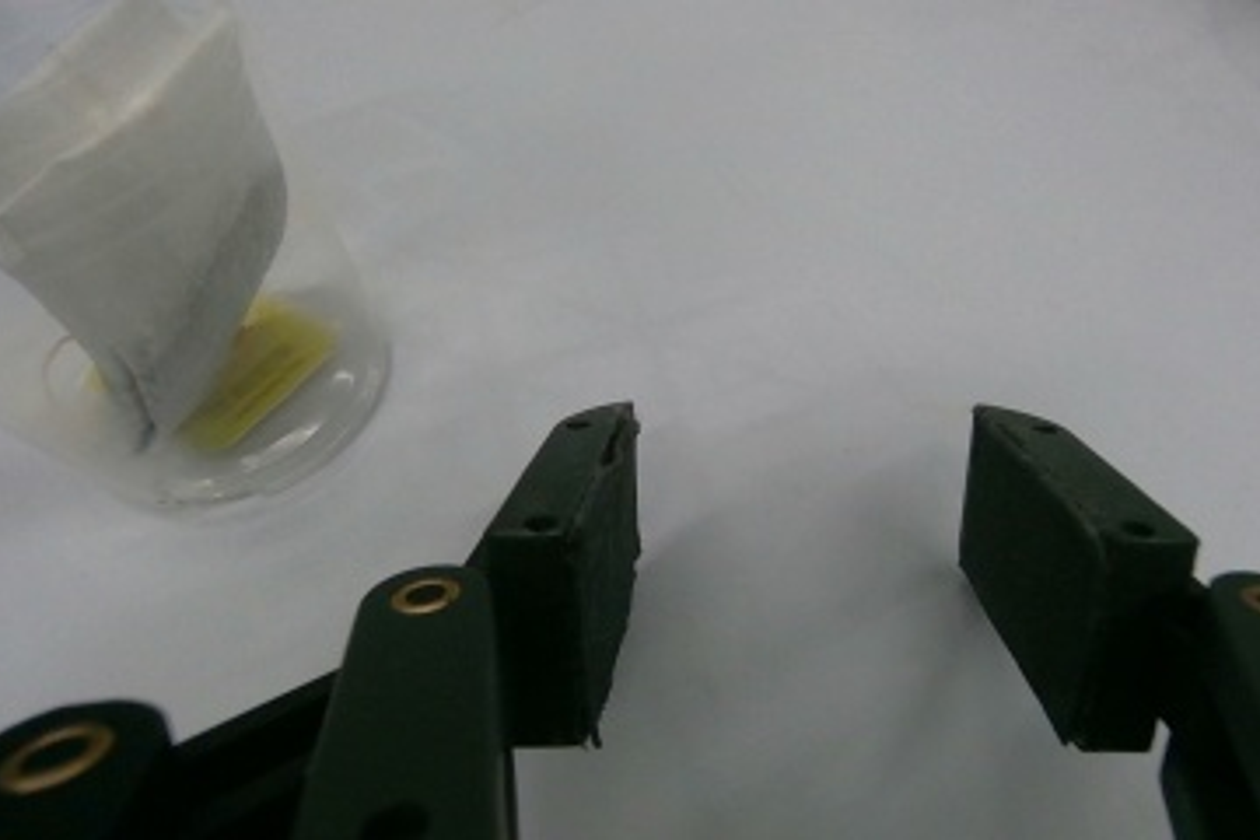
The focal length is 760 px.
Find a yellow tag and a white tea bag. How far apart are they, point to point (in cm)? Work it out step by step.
Yellow tag: at (281, 344), depth ≈ 13.9 cm
White tea bag: at (131, 159), depth ≈ 8.0 cm
Difference across the image ≈ 2.3 cm
Depth difference = 13.9 − 8.0 = 5.9 cm
Straight-line distance = √(difference across the image² + depth difference²) = √(2.3² + 5.9²) = 6.3 cm
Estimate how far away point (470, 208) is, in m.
0.161
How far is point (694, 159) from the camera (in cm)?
16.8
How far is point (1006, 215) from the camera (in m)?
0.156
